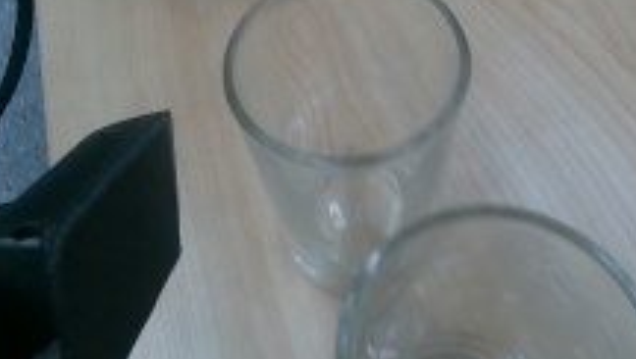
distance from camera to the point at column 584, row 289 ... 0.14 metres
camera-to-point at column 139, row 269 distance ... 0.09 metres
lens-to-point at column 502, row 54 distance ... 0.29 metres
